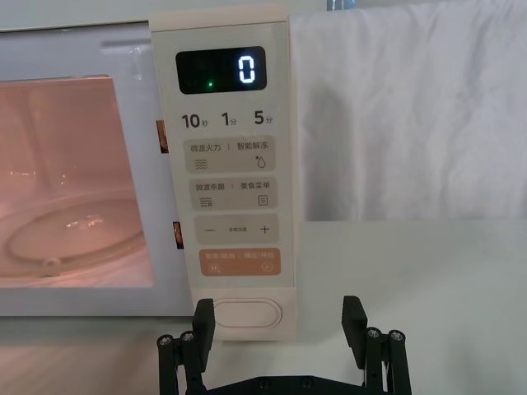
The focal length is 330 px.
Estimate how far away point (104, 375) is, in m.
0.252
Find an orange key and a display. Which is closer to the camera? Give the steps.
Orange key: pixel (240, 263), depth ≈ 23.6 cm
Display: pixel (221, 69), depth ≈ 18.9 cm
Depths: 18.9 < 23.6
Closer: display
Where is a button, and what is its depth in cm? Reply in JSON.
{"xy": [244, 313], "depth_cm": 25.3}
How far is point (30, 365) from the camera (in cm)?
26.5
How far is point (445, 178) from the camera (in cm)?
54.0
